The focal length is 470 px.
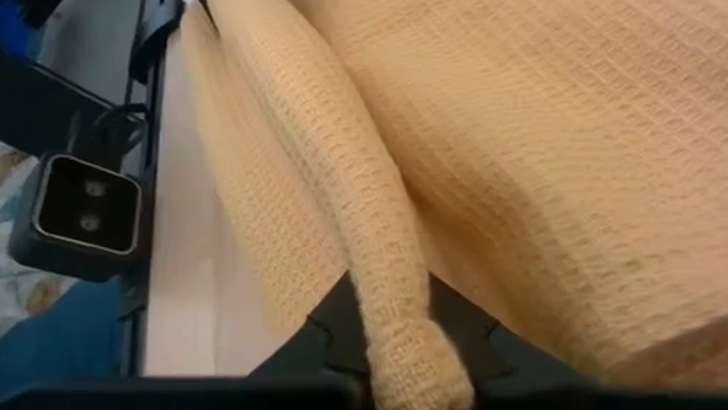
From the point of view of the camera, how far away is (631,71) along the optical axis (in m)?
0.117

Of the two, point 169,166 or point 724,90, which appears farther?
point 169,166

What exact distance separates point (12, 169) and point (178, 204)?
2059 millimetres

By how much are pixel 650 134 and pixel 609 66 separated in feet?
0.073

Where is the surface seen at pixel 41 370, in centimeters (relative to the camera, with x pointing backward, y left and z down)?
(-63.0, 44.8, 22.9)

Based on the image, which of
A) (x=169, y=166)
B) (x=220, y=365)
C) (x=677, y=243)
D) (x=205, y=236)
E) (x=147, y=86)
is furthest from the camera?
(x=147, y=86)

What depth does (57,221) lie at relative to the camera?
0.192 m

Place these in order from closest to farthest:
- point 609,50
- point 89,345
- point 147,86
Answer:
1. point 609,50
2. point 147,86
3. point 89,345

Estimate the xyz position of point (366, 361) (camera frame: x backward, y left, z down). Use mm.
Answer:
(-62, 0, 21)

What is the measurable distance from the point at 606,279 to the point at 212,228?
0.153 meters

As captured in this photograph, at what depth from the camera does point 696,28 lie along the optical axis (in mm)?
110

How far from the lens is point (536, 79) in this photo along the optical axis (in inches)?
5.20

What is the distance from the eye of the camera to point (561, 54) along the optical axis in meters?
0.130

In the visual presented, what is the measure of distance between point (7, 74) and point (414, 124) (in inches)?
88.17

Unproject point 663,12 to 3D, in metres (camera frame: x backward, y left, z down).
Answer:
(-0.116, -0.073, -0.047)

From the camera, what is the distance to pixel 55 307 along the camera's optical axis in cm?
66.6

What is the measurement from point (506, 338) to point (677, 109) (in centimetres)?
7.5

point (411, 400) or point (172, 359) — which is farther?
point (172, 359)

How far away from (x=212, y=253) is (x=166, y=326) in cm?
3.8

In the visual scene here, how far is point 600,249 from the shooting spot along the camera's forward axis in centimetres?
10.4

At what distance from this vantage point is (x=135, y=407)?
3.4cm

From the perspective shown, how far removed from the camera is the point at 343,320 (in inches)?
2.90

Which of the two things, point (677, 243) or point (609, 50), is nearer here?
point (677, 243)
